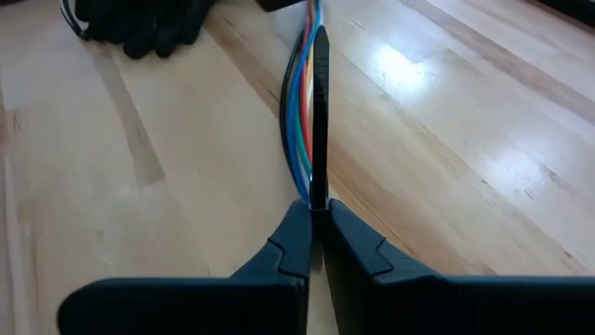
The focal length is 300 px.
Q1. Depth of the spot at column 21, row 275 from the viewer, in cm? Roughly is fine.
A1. 17 centimeters from the camera.

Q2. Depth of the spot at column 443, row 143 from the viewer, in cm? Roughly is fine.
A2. Roughly 22 centimeters from the viewpoint.

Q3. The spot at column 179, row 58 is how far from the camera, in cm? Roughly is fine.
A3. Estimated at 27 centimeters.

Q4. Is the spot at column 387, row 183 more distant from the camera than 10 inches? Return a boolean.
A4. False

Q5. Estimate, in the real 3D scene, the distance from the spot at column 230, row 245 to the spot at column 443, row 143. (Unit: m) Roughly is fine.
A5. Just about 0.16 meters.

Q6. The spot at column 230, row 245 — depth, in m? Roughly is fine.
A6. Close to 0.18 meters.

